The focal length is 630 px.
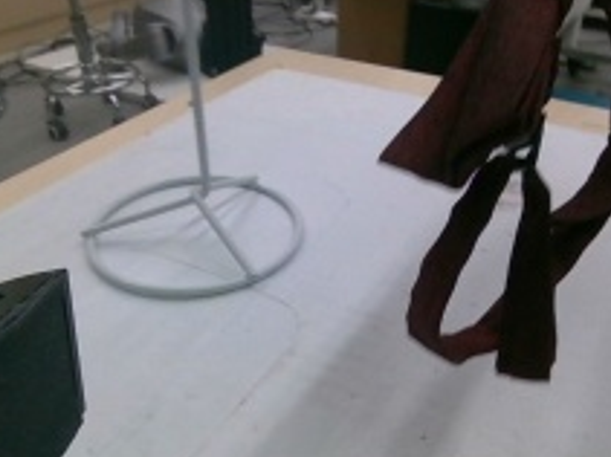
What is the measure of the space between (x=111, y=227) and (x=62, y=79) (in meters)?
2.006

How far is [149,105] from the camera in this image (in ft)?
7.190

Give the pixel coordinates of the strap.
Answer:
(513, 206)

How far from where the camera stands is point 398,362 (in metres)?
0.310

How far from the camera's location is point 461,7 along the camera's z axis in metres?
2.073

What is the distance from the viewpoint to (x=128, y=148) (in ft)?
1.674

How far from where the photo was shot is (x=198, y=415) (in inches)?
11.16

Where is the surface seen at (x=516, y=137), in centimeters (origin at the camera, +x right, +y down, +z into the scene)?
(5.3, -2.3, 15.8)

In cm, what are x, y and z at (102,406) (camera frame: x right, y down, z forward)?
(-9.4, 8.3, 28.9)

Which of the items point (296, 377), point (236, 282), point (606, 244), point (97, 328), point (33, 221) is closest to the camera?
point (296, 377)

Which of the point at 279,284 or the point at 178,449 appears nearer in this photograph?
the point at 178,449

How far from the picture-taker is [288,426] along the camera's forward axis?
0.910 ft

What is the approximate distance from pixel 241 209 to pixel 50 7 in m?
2.757

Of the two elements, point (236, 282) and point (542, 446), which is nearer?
point (542, 446)

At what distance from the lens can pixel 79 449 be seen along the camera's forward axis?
10.55 inches

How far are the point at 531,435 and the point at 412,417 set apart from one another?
0.053m

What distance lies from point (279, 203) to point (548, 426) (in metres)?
0.233

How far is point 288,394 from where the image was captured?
0.964ft
